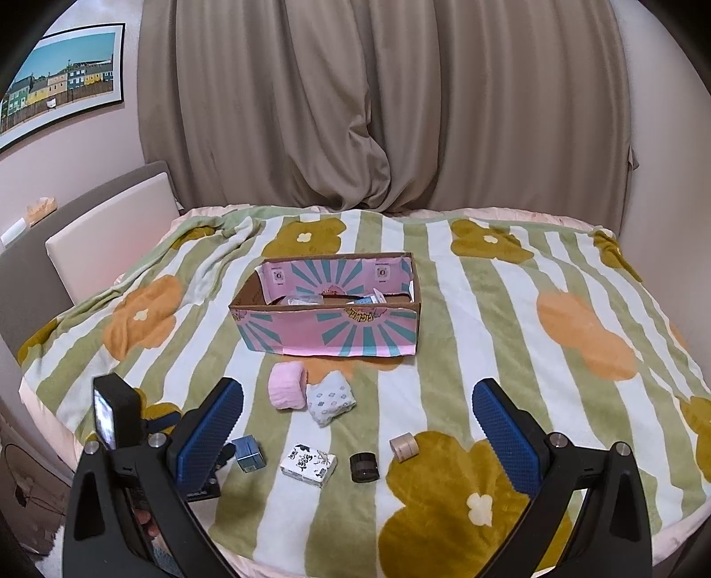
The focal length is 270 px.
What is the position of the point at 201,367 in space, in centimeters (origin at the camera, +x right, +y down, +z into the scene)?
(-28.7, 12.2, 44.5)

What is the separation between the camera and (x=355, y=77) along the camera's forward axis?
0.66 m

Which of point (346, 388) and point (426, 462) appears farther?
point (346, 388)

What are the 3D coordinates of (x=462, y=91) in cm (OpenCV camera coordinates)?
(36.1, -70.4, 65.5)

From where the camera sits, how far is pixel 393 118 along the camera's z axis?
0.76 metres

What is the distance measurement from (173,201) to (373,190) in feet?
2.44

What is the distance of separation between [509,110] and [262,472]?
1161 mm

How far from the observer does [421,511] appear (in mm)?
230

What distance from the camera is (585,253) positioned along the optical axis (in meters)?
0.61

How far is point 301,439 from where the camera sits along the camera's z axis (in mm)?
340

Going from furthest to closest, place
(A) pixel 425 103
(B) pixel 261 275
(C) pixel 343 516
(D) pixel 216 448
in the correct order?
1. (A) pixel 425 103
2. (B) pixel 261 275
3. (C) pixel 343 516
4. (D) pixel 216 448

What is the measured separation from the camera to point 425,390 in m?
0.38

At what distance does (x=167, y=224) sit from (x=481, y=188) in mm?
1181

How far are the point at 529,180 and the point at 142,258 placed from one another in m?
1.39

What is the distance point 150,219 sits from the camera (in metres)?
0.78

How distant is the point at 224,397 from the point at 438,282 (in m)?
0.53

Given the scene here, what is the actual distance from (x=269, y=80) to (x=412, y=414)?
1.12m

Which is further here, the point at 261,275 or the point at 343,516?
the point at 261,275

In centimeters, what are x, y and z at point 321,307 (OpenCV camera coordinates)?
(-4.7, 0.7, 39.6)

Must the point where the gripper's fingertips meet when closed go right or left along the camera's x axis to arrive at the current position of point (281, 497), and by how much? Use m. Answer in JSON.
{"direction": "left", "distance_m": 0.089}

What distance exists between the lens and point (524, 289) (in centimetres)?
45.9

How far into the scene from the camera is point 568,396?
0.997 ft

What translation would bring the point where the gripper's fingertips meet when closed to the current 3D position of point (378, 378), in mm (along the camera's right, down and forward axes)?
(36, 79, 275)

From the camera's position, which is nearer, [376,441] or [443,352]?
[376,441]

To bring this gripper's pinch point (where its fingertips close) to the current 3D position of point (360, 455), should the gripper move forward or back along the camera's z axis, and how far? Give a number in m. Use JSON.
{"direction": "forward", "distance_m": 0.164}

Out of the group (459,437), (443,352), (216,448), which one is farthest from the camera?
(443,352)

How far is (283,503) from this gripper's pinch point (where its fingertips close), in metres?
0.25
